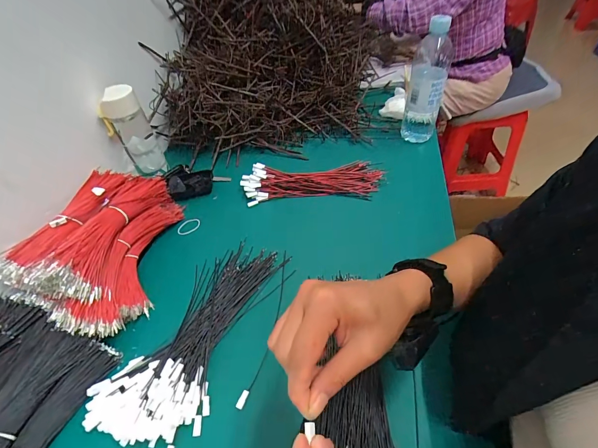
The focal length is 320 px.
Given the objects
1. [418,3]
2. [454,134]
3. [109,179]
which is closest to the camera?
[109,179]

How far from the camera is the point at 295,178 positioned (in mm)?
605

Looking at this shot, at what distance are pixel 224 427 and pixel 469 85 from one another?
128.6 cm

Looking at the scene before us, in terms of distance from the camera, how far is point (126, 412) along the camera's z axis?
0.359 meters

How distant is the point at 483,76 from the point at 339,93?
745mm

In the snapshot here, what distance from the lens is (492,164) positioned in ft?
6.104

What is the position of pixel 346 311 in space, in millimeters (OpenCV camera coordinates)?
(33, 62, 230)

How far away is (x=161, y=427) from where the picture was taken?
1.147 feet

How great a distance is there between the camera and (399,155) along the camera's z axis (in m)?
0.647

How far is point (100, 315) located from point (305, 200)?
35.8 centimetres

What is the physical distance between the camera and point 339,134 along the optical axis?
2.349 feet

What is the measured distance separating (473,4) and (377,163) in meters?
0.811

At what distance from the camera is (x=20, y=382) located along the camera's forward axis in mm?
358

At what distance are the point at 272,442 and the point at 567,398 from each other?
267mm

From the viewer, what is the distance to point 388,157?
64.5 cm

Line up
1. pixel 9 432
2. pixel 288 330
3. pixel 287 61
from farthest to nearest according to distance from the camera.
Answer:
pixel 287 61, pixel 9 432, pixel 288 330

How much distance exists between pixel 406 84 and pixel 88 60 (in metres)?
0.774

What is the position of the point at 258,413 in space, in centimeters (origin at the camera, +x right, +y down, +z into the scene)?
(-4.4, 21.0, 35.9)

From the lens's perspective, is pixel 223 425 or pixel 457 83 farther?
pixel 457 83

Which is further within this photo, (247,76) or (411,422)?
(247,76)

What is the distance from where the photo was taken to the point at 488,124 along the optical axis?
4.455ft

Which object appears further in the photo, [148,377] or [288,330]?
[148,377]

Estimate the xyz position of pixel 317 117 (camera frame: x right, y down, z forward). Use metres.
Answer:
(0.043, -0.246, 0.745)
